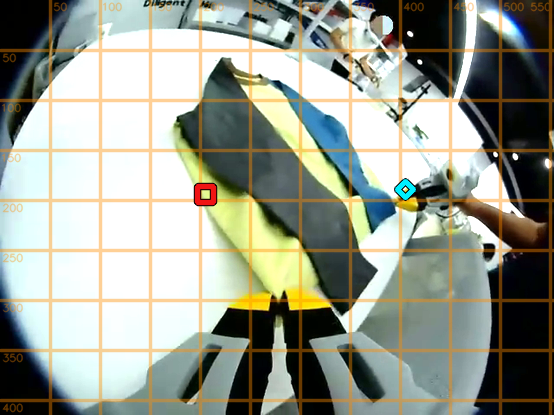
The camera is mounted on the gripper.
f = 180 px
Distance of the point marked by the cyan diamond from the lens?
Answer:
31.5 centimeters
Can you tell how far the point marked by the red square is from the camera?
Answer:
16.0 centimeters
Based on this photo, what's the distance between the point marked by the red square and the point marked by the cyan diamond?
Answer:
36.2 centimeters
